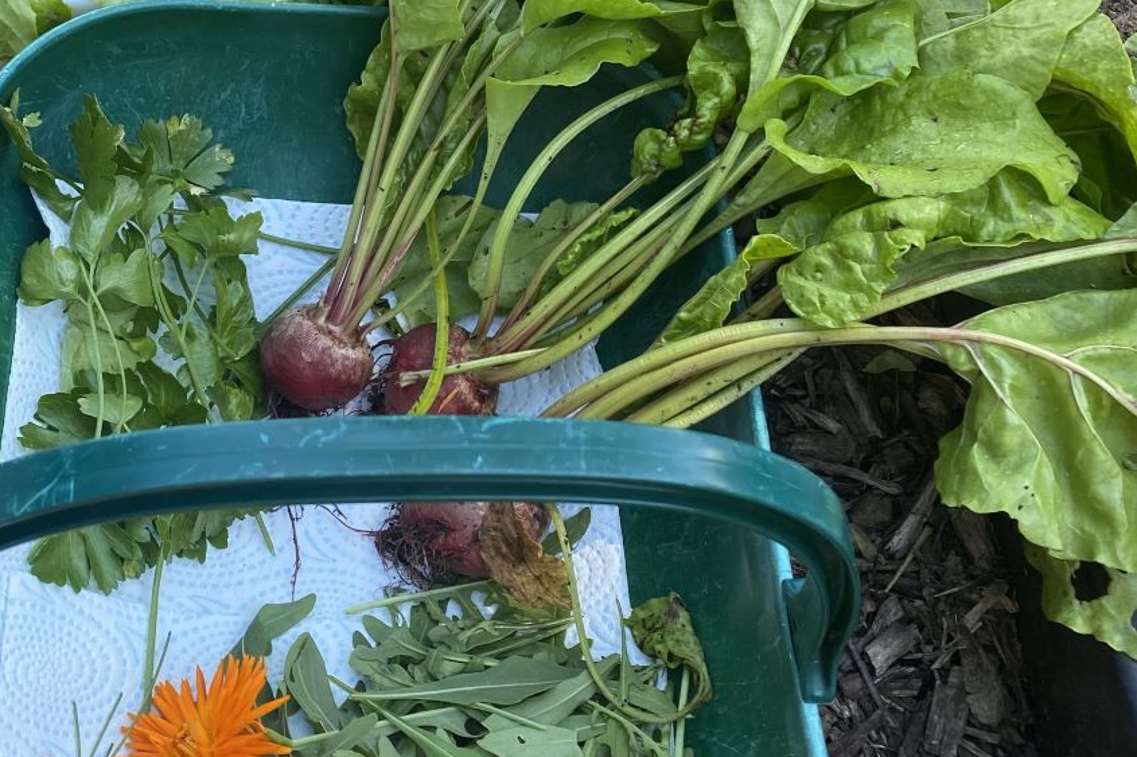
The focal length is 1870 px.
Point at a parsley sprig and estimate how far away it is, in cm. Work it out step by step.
Pixel: (137, 315)
Opposite edges: (137, 573), (147, 123)
Size in the image = √((147 − 137)² + (573 − 123)²) = 450 px
True size ≈ 18.7 cm
Distance = focal length × true size ÷ size in the image = 1870 × 18.7 ÷ 450 = 77.7 cm
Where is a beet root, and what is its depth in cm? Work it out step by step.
Pixel: (444, 539)
Opposite edges: (377, 551), (546, 521)
Size in the image = √((546 − 377)² + (551 − 521)²) = 172 px
True size ≈ 7.1 cm
Distance = focal length × true size ÷ size in the image = 1870 × 7.1 ÷ 172 = 77.2 cm
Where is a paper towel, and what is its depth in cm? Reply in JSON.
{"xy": [198, 609], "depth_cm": 76.4}
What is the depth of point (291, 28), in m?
0.81
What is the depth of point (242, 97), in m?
0.84
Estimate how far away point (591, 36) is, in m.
0.75
